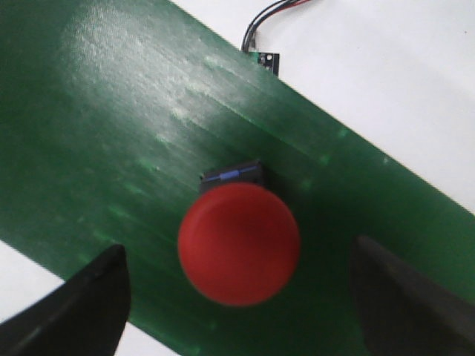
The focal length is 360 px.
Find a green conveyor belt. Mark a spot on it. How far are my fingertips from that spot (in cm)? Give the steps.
Where the fingertips would meet: at (244, 269), depth ≈ 11.7 cm
Green conveyor belt: at (126, 100), depth ≈ 18.1 cm
Forward = object depth - fingertip depth = 18.1 - 11.7 = 6.4 cm
Right of the fingertips ≈ -5.7 cm
Down from the fingertips ≈ -6.6 cm
Straight-line distance = sqrt(forward^2 + right^2 + down^2) = sqrt(6.4^2 + (-5.7)^2 + (-6.6)^2) = 10.8 cm
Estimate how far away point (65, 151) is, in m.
0.18
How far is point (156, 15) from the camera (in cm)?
17.6
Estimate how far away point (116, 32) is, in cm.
17.7
